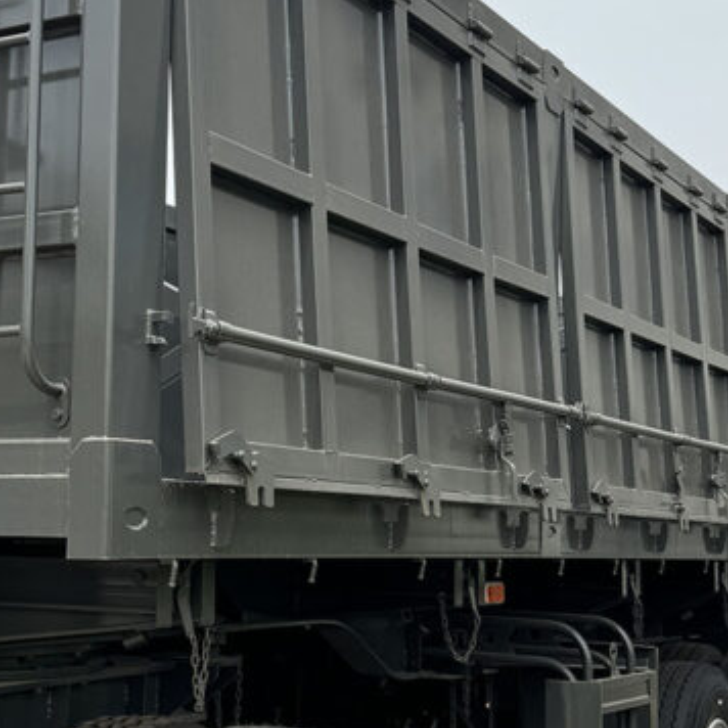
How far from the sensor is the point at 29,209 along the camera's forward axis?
299cm

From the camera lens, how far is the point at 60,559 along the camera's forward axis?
140 inches

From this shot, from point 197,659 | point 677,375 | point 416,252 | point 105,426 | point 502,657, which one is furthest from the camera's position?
point 677,375

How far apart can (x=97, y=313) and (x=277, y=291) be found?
0.66m

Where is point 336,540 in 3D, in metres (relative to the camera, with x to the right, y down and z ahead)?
(-0.07, 0.46, 3.72)

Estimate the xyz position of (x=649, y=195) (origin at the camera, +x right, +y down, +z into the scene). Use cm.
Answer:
(126, -74, 661)

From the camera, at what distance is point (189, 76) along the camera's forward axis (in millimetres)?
3261

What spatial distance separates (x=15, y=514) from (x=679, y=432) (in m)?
4.10

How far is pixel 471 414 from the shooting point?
458 cm

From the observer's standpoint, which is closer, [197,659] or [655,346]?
[197,659]

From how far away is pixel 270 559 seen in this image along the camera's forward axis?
3.79 meters

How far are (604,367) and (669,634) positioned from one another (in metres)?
2.73

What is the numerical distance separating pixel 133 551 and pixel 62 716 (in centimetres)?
93

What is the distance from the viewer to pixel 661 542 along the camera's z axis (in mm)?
6301

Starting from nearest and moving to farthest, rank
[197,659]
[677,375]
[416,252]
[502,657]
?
[197,659] < [416,252] < [502,657] < [677,375]

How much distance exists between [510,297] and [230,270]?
1.87 metres

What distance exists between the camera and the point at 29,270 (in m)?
2.93

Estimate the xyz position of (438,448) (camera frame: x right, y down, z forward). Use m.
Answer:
(0.22, 0.26, 4.31)

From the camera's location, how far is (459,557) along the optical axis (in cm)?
442

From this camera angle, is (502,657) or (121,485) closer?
(121,485)

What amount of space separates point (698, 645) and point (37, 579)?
4712 millimetres

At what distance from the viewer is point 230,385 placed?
3280mm

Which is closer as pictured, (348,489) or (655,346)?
(348,489)
